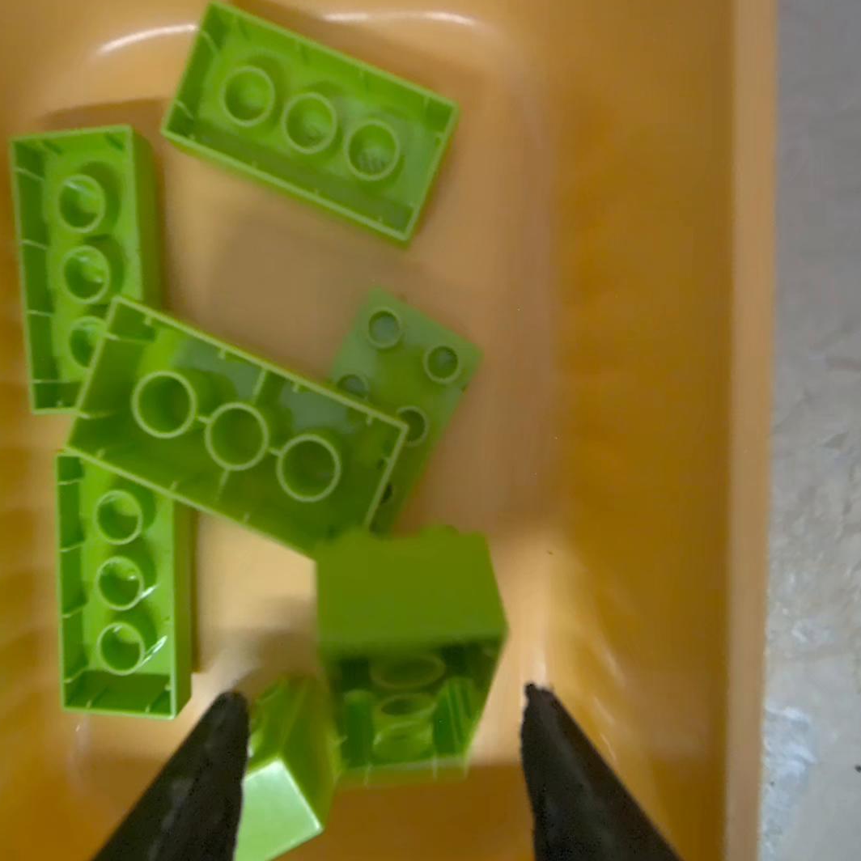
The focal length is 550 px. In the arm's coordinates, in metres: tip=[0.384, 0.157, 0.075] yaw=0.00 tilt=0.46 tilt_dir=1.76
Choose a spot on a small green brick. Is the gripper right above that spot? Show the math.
Small green brick: at (407, 614)
Spot straight below the gripper: (381, 719)
Error right in the picture: about 0.005 m
Error up in the picture: about 0.019 m
Picture right, in the arm's axes = (cos(yaw), sin(yaw)) = (cos(0.00), sin(0.00)) = (1.000, 0.000)
Picture up, in the arm's axes = (-sin(yaw), cos(yaw)) = (0.000, 1.000)
Move = error right * picture right + error up * picture up = 0.005 * (1.000, 0.000) + 0.019 * (0.000, 1.000) = (0.005, 0.019) m
New position = tip + move = (0.384, 0.157) + (0.005, 0.019) = (0.389, 0.176) m
Length of the move = sqrt(0.005^2 + 0.019^2) = 0.01965 m
Lined up (within 0.02 m)? 0.01965 < 0.02, so yes
